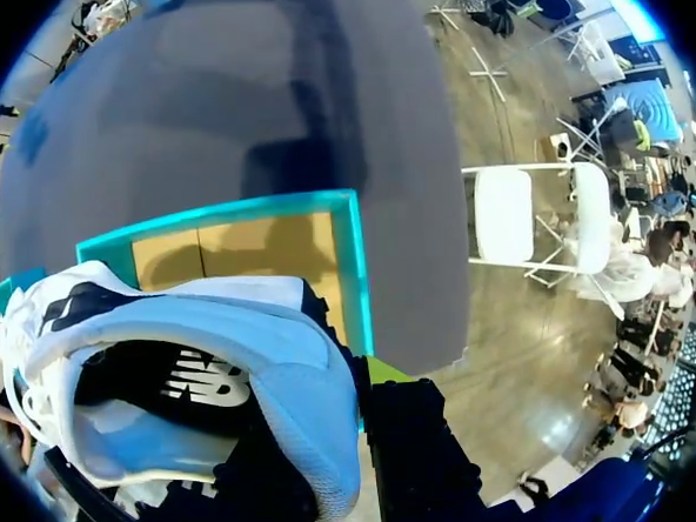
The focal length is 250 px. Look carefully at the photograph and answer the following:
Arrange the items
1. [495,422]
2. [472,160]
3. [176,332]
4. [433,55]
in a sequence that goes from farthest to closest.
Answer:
[495,422], [472,160], [433,55], [176,332]

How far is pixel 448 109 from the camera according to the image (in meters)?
0.379

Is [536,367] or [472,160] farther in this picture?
[536,367]

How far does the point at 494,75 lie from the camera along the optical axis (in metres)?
1.167

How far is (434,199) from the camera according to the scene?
0.396m

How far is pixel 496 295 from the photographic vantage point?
139.0 centimetres

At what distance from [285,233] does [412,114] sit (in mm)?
296

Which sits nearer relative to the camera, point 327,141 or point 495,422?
point 327,141

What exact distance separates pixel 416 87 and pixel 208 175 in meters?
0.391

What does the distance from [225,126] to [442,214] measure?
39.3 centimetres

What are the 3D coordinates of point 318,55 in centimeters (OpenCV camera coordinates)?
(-5.3, -36.1, 32.5)

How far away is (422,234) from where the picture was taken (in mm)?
401

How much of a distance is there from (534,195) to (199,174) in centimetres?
191.1

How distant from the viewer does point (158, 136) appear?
296 mm

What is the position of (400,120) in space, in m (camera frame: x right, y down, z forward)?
(0.089, -0.238, 0.367)

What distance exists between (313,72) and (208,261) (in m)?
0.356

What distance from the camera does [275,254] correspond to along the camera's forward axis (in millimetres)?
357

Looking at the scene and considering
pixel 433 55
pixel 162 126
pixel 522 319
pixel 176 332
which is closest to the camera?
pixel 176 332

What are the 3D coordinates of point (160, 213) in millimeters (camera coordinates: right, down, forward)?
(-308, -78, 318)

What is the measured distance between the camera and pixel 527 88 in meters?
1.237

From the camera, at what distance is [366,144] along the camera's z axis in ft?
1.193

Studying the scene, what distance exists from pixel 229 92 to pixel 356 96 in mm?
216

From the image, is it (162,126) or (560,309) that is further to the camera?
(560,309)
